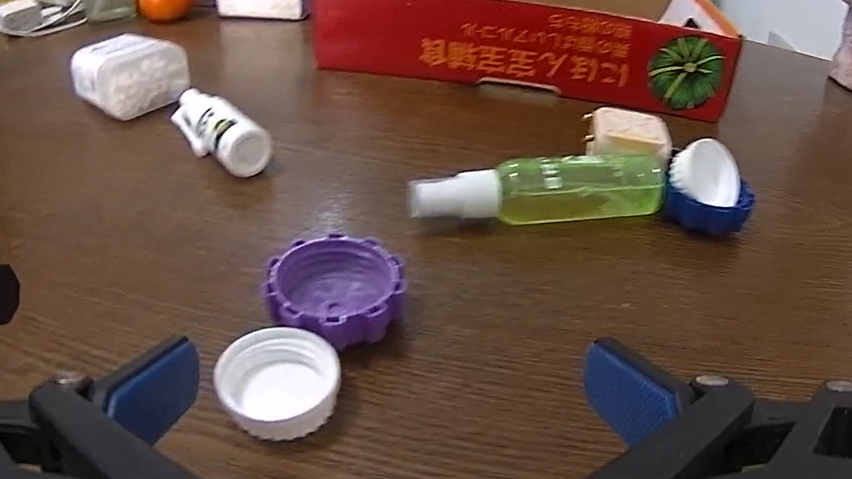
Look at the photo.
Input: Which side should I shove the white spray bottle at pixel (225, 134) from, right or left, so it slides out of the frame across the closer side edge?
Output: right
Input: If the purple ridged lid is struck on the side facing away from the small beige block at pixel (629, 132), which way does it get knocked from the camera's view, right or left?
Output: right
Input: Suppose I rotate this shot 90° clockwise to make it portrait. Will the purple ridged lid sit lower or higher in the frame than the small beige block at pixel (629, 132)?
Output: higher
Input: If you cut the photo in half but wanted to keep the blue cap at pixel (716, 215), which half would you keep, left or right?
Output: right
